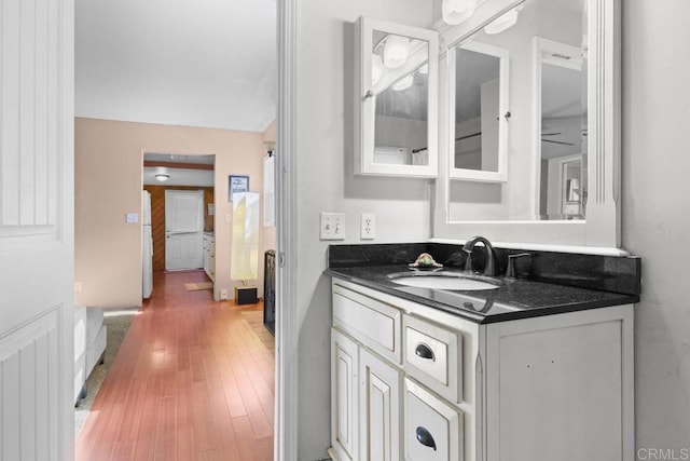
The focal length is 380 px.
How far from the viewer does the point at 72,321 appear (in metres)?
1.24

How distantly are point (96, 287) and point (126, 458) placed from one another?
149 inches

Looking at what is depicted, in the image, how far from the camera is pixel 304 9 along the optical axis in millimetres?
1662

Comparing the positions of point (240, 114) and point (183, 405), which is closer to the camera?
point (183, 405)

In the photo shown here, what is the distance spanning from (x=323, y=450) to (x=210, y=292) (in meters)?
5.00

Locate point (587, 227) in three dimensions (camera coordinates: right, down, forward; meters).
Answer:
(0.75, -0.01, 1.19)

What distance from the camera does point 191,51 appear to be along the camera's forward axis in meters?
3.06

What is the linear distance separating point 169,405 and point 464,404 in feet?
6.84

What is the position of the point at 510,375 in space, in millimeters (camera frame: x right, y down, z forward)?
(381, 333, 886)

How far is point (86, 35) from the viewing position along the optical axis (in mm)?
2797

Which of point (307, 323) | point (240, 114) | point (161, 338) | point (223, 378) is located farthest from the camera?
point (240, 114)

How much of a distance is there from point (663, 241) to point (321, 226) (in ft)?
3.82

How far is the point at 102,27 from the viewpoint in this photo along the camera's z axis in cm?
269

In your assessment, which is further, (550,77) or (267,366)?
(267,366)

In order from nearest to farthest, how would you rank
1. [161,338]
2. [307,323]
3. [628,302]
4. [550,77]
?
[628,302] < [550,77] < [307,323] < [161,338]

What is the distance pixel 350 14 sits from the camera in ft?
5.72

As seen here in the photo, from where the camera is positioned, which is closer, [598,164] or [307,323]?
[598,164]

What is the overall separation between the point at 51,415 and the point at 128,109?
14.2 feet

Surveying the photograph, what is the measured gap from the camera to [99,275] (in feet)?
16.1

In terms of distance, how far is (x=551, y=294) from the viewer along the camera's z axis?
108 cm

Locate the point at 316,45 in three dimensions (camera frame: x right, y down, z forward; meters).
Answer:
(-0.12, -0.81, 1.68)

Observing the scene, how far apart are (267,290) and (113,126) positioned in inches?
120

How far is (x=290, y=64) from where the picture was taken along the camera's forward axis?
1.63m
